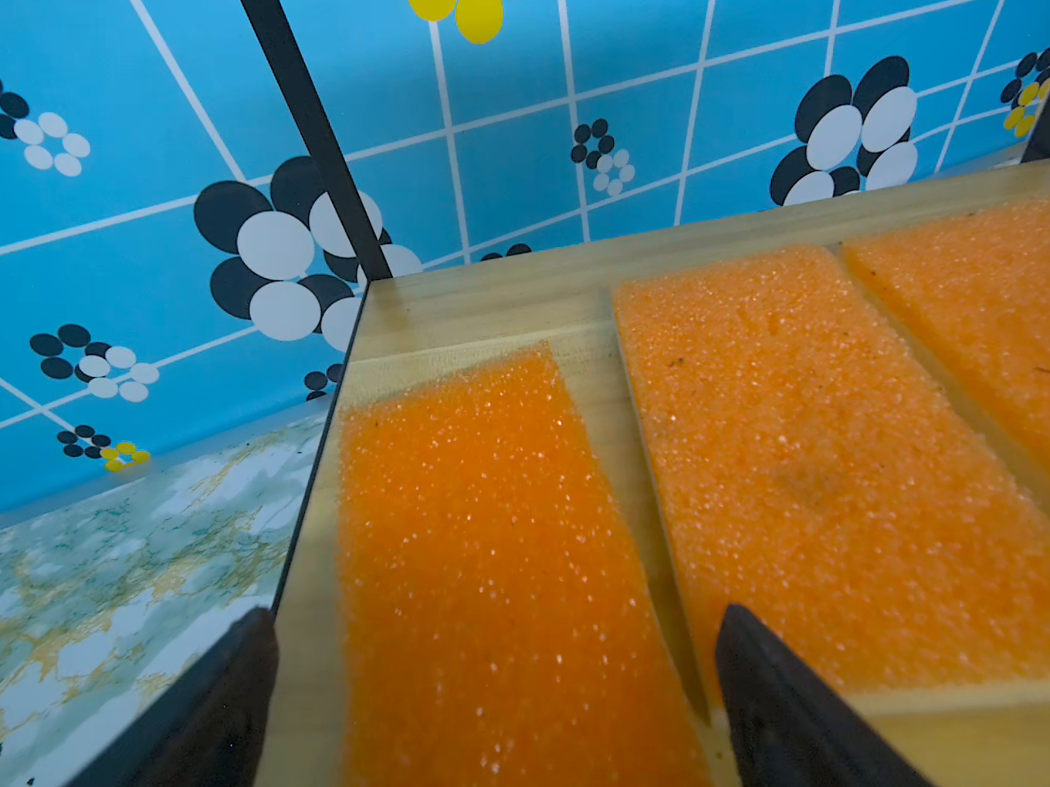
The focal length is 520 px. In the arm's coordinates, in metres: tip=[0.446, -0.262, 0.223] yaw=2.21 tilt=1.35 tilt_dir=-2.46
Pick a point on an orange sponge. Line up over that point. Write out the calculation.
Orange sponge: at (519, 714)
Spot straight below the gripper: (503, 667)
Gap right in the image ≈ 0.003 m
Gap up in the image ≈ -0.007 m
Image right, in the arm's axes = (cos(yaw), sin(yaw)) = (cos(2.21), sin(2.21)) = (-0.597, 0.803)
Image up, in the arm's axes = (-sin(yaw), cos(yaw)) = (-0.803, -0.597)
Move = gap right × image right + gap up × image up = 0.003 × (-0.597, 0.803) + (-0.007) × (-0.803, -0.597) = (0.004, 0.007) m
New position = tip + move = (0.446, -0.262) + (0.004, 0.007) = (0.450, -0.255) m
Length of the move = √(0.004² + 0.007²) = 0.008 m
Lined up already (within 0.02 m)? 0.008 < 0.02, so yes
